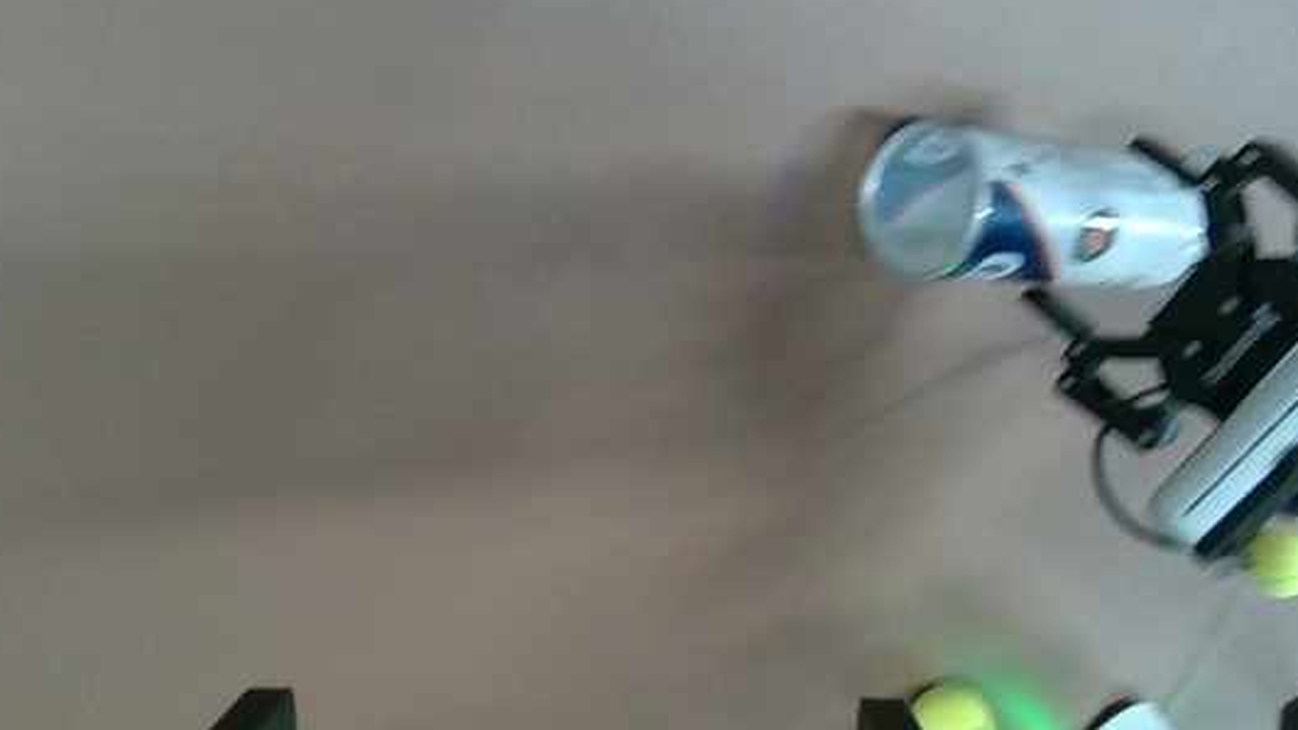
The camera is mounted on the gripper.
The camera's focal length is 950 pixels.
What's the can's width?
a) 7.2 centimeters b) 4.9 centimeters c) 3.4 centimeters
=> a) 7.2 centimeters
